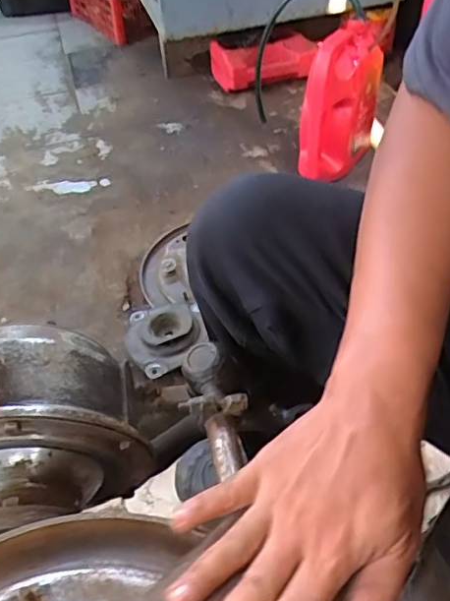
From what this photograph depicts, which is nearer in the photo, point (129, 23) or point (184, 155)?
point (184, 155)

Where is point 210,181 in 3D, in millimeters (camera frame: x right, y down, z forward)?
(-31, -258, 1221)

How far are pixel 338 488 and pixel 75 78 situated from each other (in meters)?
1.572

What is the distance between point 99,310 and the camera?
38.57 inches

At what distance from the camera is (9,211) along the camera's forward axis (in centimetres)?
116.2

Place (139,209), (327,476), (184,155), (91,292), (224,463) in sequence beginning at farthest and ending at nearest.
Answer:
(184,155), (139,209), (91,292), (224,463), (327,476)

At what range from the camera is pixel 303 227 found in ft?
1.450

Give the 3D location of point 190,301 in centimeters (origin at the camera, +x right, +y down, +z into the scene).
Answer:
(-5.7, 0.1, 92.3)

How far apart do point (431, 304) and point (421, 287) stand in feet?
0.036

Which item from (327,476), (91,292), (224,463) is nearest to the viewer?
(327,476)

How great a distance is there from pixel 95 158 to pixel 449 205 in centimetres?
112.4

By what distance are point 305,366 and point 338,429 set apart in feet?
0.440

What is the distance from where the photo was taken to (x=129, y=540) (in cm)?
34.6

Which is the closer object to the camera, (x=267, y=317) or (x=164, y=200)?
(x=267, y=317)

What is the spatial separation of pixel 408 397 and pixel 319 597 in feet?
0.371

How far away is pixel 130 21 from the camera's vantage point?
5.443 ft

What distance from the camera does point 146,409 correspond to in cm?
79.5

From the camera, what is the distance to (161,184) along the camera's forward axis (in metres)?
1.237

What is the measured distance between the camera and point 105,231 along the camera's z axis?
3.655 feet

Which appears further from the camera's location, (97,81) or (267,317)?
(97,81)

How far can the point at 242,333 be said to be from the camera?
46.1 centimetres

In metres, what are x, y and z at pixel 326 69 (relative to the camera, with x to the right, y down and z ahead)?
(0.185, -0.421, 1.030)

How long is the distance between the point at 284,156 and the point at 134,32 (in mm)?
809
